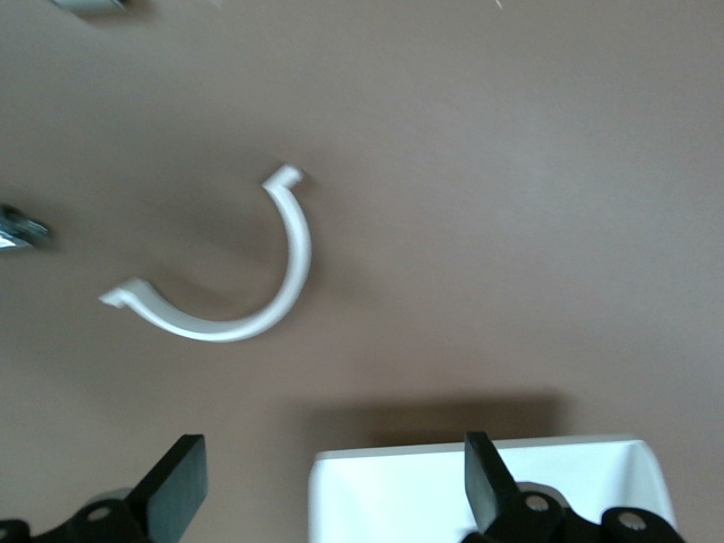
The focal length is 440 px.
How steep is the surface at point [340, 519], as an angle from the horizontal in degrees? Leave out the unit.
66

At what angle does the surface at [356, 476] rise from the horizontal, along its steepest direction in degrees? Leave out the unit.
11

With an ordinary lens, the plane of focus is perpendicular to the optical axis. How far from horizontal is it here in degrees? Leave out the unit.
16

